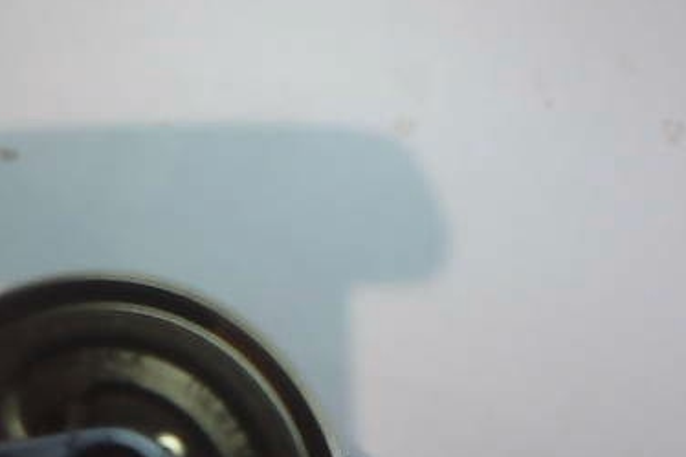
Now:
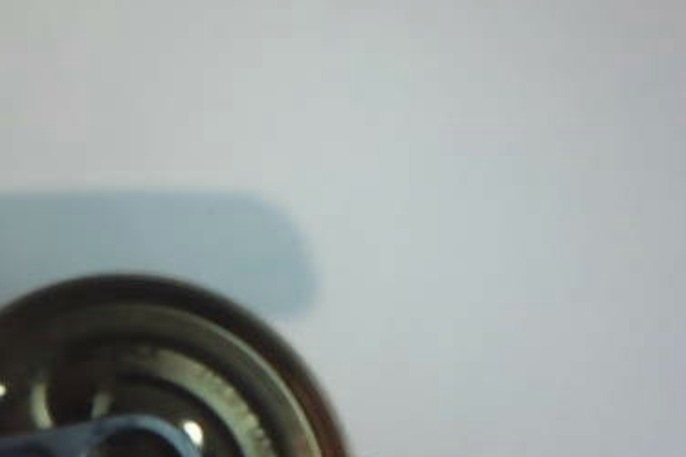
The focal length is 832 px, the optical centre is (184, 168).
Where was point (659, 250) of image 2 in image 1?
out of view
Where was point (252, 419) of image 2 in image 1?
moved
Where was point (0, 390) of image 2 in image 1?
moved
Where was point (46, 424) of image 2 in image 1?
moved
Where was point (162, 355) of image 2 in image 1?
moved
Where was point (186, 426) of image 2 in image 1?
moved
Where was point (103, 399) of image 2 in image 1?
moved
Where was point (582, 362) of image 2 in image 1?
out of view
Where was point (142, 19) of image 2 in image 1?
out of view
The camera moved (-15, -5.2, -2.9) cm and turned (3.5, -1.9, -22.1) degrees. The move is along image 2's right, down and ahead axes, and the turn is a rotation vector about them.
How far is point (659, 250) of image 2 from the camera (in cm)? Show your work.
Match in image 1: out of view, so can't triangulate
Depth ≈ 17.8 cm
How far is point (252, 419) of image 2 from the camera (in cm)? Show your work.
Match in image 1: it moved, so can't triangulate
Depth ≈ 9.3 cm
